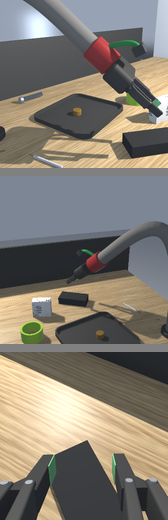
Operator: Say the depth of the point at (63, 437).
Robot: 31.1 cm.
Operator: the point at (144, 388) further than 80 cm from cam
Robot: No.
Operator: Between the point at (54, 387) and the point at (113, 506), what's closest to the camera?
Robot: The point at (113, 506).
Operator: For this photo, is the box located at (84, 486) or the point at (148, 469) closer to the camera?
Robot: The box located at (84, 486).
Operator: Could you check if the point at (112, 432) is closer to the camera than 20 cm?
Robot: No.
